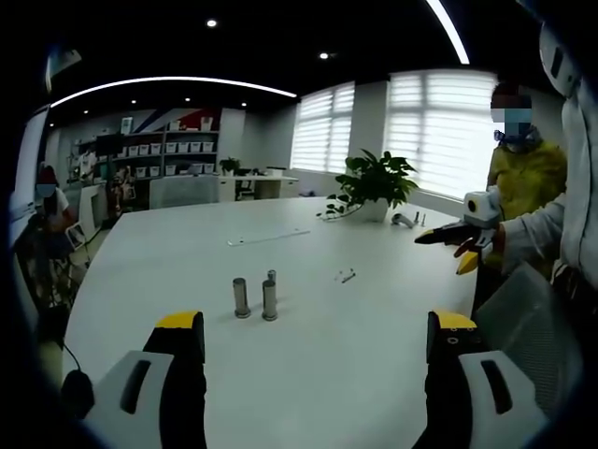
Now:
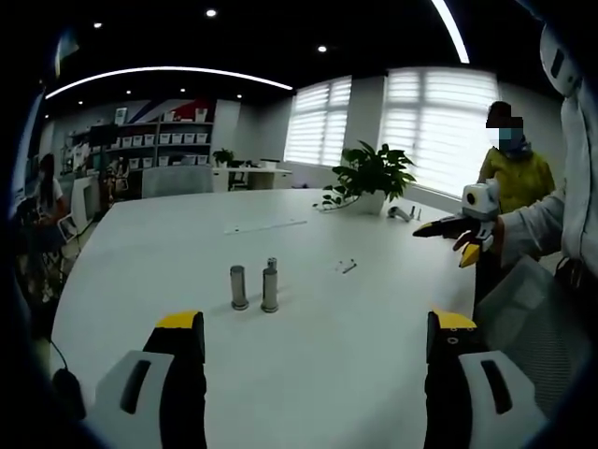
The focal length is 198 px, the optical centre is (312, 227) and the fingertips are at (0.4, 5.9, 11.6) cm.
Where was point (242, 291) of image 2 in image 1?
[244, 301]
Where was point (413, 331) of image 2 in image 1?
[413, 339]
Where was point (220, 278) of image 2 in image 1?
[222, 286]
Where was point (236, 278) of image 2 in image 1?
[239, 289]
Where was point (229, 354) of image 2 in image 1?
[231, 358]
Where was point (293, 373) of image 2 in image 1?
[290, 376]
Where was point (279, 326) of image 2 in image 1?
[281, 334]
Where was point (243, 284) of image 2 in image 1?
[245, 295]
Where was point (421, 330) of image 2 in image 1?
[421, 336]
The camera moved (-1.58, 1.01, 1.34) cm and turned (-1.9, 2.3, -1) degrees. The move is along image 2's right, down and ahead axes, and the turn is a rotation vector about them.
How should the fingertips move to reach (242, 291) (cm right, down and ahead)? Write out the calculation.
Same point in image 1: (244, 301)
Lens distortion: small
Corrected for the turn = (244, 301) rotated by (1.9, -2.3, 1) degrees = (235, 293)
Shift in x = 235 - 242 = -7 px, too small to triangulate
Depth: about 24.7 cm
Right of the camera: about -9.6 cm
Down from the camera: about 8.7 cm
Offset = (right, down, depth) - fingertips = (-9.6, 8.7, 24.7) - (0.4, 5.9, 11.6) = (-10.0, 2.8, 13.1) cm
Would the fingertips close on that exact spot? no
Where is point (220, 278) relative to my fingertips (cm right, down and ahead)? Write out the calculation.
Same point in image 1: (222, 286)
Lens distortion: too large to triangulate
Depth: about 31.3 cm
Right of the camera: about -16.3 cm
Down from the camera: about 8.9 cm
Offset = (right, down, depth) - fingertips = (-16.3, 8.9, 31.3) - (0.4, 5.9, 11.6) = (-16.7, 3.0, 19.7) cm
Would the fingertips close on that exact spot? no
